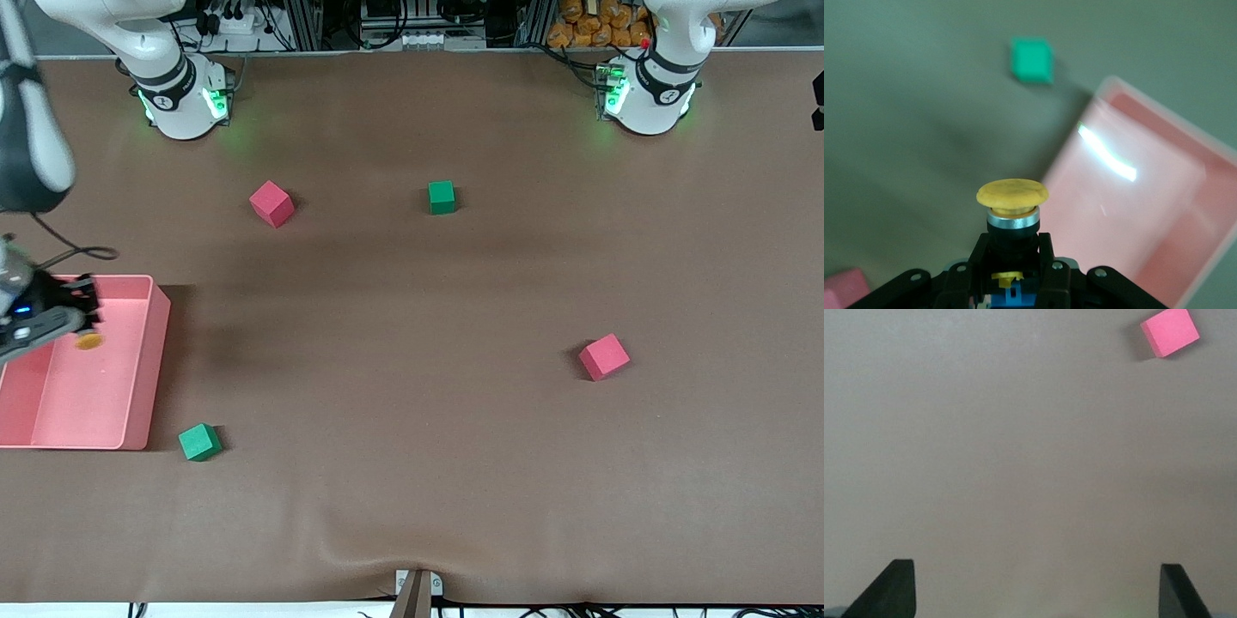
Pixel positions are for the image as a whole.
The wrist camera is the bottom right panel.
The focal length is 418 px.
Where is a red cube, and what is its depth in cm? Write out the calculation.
Pixel: (1169, 329)
Opposite edges: (1148, 341), (1192, 320)
Span in the image = sqrt((1192 - 1148)^2 + (341 - 320)^2) = 49 px
Actual span ≈ 6.7 cm
Depth = focal length * actual span / span in the image = 418 * 6.7 / 49 = 57.2 cm
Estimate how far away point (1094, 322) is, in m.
0.664
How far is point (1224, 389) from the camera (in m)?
0.667
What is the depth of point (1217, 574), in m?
0.720
